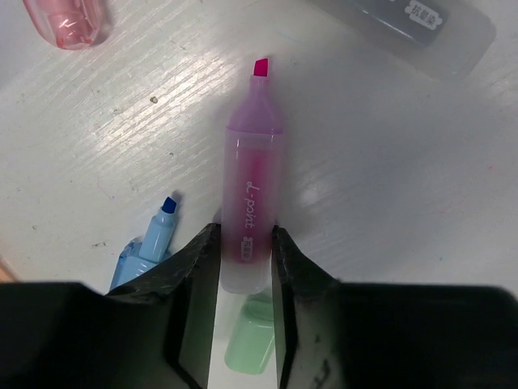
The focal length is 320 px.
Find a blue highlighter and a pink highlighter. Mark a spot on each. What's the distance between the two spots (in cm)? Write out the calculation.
Blue highlighter: pixel (139, 257), depth ≈ 14.4 cm
Pink highlighter: pixel (254, 138), depth ≈ 12.1 cm
Offset across the image ≈ 7.2 cm
Depth offset = 14.4 − 12.1 = 2.3 cm
Straight-line distance = √(offset across the image² + depth offset²) = √(7.2² + 2.3²) = 7.6 cm
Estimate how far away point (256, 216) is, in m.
0.13
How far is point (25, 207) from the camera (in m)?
0.14
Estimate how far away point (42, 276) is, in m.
0.16
